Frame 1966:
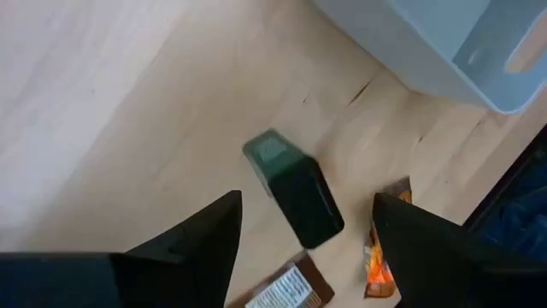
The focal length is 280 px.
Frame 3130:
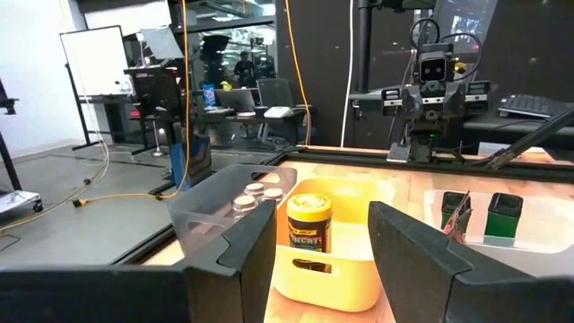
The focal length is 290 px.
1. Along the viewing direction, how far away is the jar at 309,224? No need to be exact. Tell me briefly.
The depth at the jar at 309,224 is 0.30 m.
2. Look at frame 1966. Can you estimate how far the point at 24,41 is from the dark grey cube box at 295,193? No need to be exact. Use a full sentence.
Measured in 3D, the distance from the dark grey cube box at 295,193 to the point at 24,41 is 0.19 m.
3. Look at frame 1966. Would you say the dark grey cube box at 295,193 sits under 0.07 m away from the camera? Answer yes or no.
no
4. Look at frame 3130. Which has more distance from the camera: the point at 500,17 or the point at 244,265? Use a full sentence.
Looking at the point at 244,265 and the point at 500,17, the one further back is the point at 500,17.
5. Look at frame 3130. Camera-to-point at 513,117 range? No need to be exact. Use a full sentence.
Judging by eye, the point at 513,117 is 0.95 m from the camera.
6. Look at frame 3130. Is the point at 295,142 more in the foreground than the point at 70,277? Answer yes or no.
no
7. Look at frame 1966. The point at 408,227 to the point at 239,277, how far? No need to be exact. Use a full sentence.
The Euclidean distance from the point at 408,227 to the point at 239,277 measures 0.22 m.
